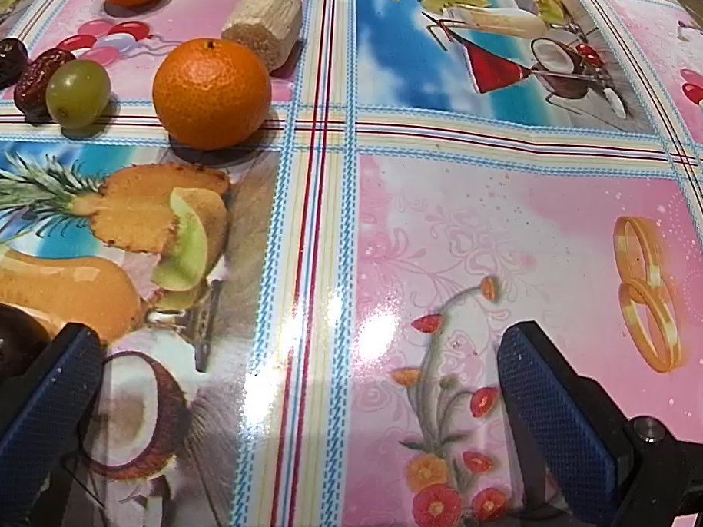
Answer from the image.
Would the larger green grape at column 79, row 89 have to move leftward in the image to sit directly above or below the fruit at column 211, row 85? no
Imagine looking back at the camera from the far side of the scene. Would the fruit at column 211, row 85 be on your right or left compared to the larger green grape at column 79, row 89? left
